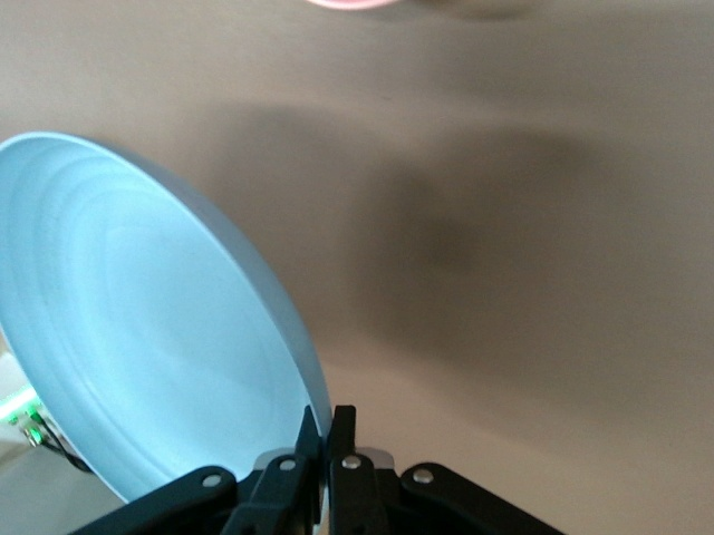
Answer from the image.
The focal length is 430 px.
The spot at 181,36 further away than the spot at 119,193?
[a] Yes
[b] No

a

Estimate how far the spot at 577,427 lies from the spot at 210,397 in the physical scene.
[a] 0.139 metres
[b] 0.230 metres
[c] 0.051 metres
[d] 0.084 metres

b

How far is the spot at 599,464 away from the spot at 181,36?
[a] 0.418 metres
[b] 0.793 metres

a

